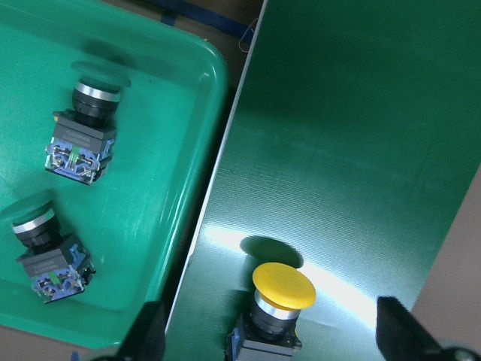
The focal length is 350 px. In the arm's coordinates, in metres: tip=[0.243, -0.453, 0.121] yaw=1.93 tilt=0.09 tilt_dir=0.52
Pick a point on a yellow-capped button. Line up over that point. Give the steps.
Yellow-capped button: pixel (279, 282)
Where the gripper would land: (259, 254)
Error right in the picture ≈ 0.011 m
Error up in the picture ≈ -0.011 m
Picture right, in the arm's axes = (cos(yaw), sin(yaw)) = (cos(1.93), sin(1.93)) = (-0.352, 0.936)
Picture up, in the arm's axes = (-sin(yaw), cos(yaw)) = (-0.936, -0.352)
Move = error right · picture right + error up · picture up = 0.011 · (-0.352, 0.936) + (-0.011) · (-0.936, -0.352) = (0.006, 0.014) m
New position = tip + move = (0.243, -0.453) + (0.006, 0.014) = (0.249, -0.439) m
Length of the move = √(0.006² + 0.014²) = 0.015 m
Lined up before moving (within 0.02 m)? 0.015 < 0.02, so yes
